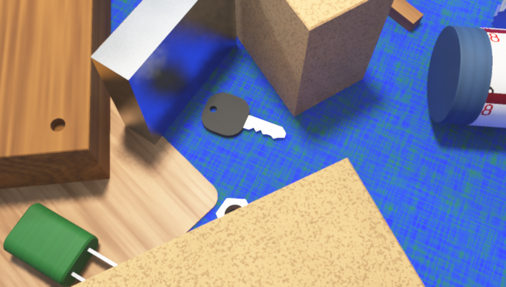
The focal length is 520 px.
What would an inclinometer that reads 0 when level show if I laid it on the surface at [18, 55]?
0°.

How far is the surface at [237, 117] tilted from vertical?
90°.

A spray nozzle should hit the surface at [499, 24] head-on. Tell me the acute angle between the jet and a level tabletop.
0°.

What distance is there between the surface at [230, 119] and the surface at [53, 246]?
10.8 centimetres.

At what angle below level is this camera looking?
66°.

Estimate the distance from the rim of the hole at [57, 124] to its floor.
0.5 centimetres.

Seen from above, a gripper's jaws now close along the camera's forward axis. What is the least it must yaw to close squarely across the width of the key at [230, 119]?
22°.

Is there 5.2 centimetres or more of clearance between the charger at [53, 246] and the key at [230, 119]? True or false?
True.

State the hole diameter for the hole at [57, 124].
0.7 centimetres.

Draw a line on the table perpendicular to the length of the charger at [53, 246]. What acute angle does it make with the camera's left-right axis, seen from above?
62°.

